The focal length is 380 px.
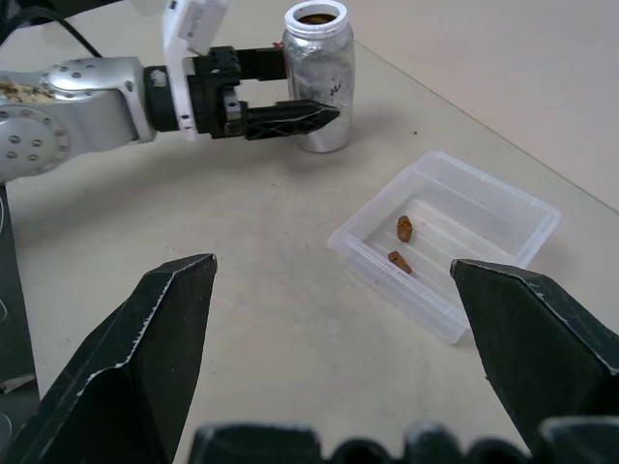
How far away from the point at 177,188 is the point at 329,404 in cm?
22.1

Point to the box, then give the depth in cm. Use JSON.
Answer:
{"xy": [504, 208], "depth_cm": 27.4}

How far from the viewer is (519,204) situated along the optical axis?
0.27 metres

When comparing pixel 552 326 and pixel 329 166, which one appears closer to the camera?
pixel 552 326

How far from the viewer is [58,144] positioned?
0.27 meters

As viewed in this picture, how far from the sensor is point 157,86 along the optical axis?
0.920ft

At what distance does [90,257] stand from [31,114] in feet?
0.36

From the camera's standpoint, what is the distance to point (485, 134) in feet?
1.16

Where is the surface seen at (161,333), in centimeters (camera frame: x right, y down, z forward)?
(-2.5, 1.8, 6.8)

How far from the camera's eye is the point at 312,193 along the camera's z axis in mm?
323

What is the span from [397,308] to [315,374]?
0.07 meters

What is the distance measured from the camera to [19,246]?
12.16 inches

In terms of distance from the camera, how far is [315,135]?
1.101 ft

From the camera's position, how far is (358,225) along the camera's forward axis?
0.28 metres

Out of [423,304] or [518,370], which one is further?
[423,304]

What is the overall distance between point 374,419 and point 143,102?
266 millimetres

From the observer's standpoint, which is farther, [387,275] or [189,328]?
[387,275]

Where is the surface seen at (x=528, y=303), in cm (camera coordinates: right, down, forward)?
(4.3, 1.4, 7.2)
